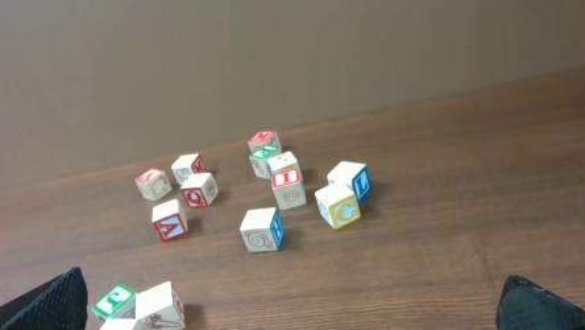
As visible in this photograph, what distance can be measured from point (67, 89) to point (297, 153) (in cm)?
37.4

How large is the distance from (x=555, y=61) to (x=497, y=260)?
0.374 metres

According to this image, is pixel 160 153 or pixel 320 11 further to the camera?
pixel 160 153

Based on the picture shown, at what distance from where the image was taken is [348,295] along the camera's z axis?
0.337m

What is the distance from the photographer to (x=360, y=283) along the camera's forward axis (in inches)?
13.55

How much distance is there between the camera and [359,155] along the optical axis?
1.703ft

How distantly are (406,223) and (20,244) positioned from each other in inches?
19.34

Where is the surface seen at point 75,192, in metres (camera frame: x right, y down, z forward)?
(-0.335, 0.041, 0.661)

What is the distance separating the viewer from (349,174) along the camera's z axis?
0.428 metres

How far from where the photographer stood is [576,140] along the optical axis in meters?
0.423

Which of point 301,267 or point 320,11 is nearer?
point 301,267

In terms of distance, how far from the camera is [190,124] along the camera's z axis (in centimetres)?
66.0

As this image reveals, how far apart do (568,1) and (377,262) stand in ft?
1.410

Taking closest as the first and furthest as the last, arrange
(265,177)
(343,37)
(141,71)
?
(265,177) → (343,37) → (141,71)

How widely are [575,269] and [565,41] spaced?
0.378m

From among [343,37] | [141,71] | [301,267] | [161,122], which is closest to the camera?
[301,267]

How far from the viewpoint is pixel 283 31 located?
57.3 centimetres

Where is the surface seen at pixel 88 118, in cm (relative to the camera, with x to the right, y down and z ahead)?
(-32.2, -7.4, 67.1)

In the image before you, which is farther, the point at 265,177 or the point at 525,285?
the point at 265,177

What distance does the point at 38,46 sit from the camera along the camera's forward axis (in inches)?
24.25

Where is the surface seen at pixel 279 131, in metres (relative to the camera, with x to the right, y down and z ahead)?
(-0.019, -0.051, 0.645)

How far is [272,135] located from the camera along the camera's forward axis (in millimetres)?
564

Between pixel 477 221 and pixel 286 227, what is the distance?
0.178 meters
